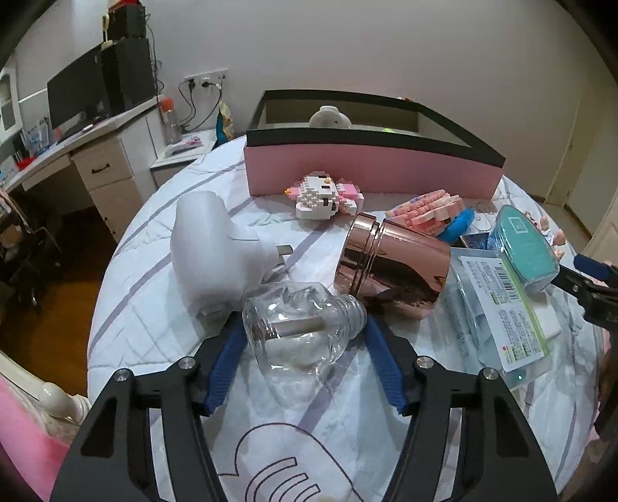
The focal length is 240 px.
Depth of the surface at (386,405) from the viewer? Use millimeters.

About 89 mm.

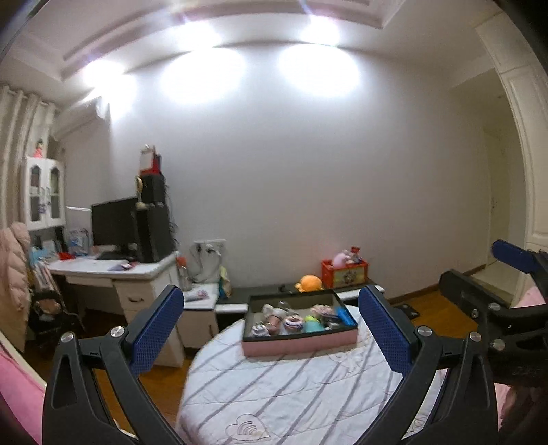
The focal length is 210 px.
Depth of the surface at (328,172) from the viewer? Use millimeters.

About 1562 mm.

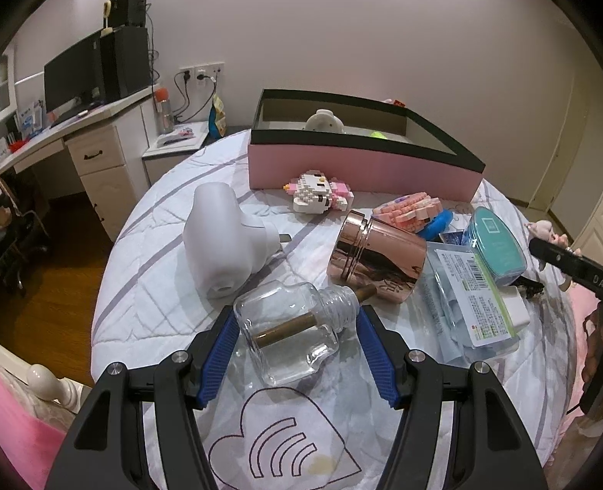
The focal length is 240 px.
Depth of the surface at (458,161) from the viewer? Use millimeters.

About 215 mm.

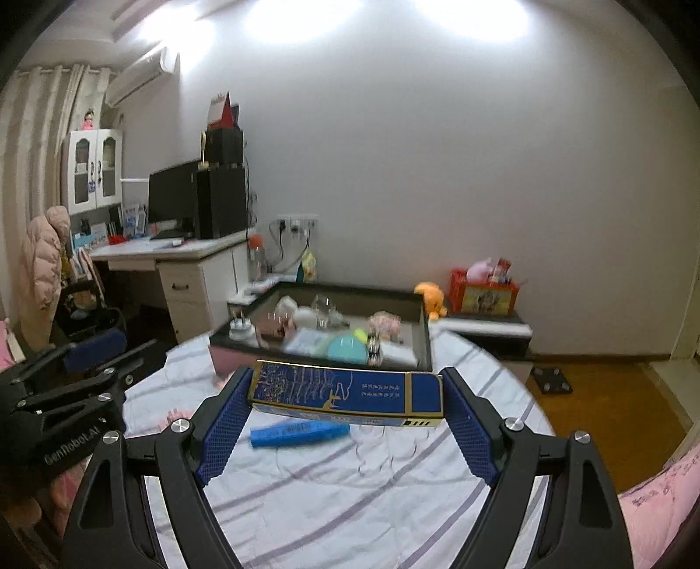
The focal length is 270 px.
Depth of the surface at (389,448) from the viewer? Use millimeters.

About 234 mm.

